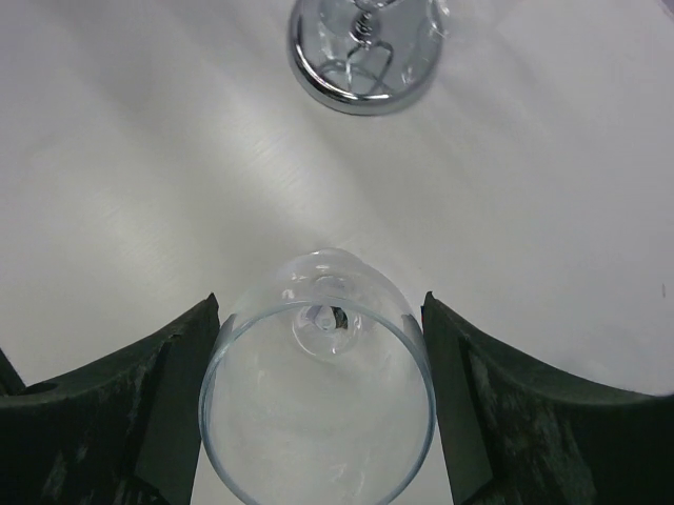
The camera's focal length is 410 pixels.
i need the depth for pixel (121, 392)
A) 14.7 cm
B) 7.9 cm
B) 7.9 cm
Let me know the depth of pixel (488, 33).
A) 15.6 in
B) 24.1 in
A) 15.6 in
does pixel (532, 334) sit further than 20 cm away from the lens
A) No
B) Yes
B) Yes
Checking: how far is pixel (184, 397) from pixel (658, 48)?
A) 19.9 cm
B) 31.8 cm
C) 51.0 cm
C) 51.0 cm
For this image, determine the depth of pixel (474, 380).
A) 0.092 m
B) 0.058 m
A) 0.092 m
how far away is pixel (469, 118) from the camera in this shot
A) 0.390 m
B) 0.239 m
A) 0.390 m
